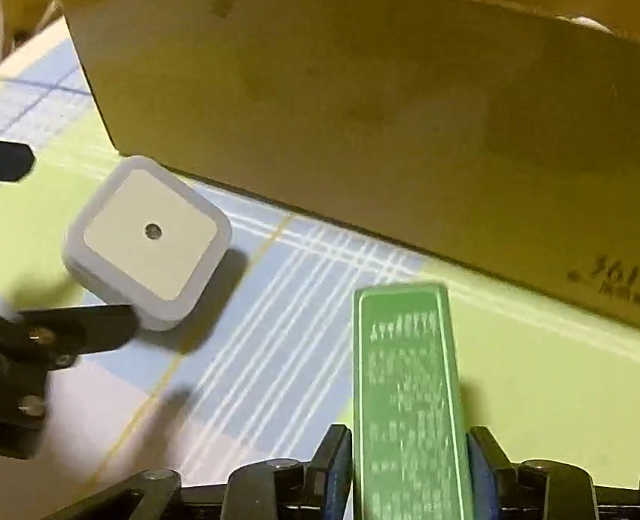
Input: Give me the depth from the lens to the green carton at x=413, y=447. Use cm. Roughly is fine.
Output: 11
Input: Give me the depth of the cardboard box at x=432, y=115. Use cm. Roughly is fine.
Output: 20
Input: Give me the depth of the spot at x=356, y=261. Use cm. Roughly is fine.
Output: 27
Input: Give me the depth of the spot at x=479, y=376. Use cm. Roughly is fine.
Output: 22
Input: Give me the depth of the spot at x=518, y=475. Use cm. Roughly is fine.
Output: 9
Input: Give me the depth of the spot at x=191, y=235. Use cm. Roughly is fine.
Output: 25
